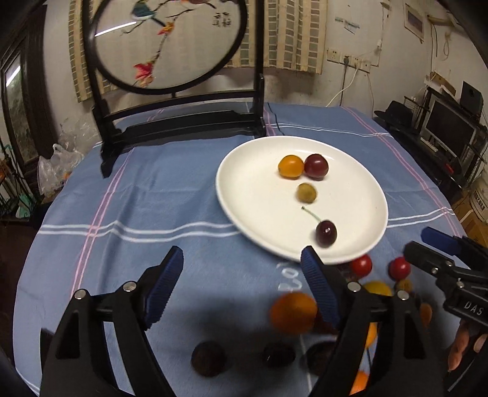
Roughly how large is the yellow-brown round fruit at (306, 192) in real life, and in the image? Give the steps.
Actual span ≈ 2.7 cm
Edge pixels: (305, 203), (308, 183)
Span in the image = √((308 - 305)² + (203 - 183)²) = 20 px
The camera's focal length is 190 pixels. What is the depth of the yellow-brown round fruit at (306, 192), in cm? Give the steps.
Distance = focal length × actual span / span in the image = 190 × 2.7 / 20 = 25.6 cm
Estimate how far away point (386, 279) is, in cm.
16.8
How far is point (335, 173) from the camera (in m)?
0.300
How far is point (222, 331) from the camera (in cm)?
14.6
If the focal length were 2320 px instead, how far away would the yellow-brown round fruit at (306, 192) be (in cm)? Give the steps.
Distance = focal length × actual span / span in the image = 2320 × 2.7 / 20 = 313.2 cm
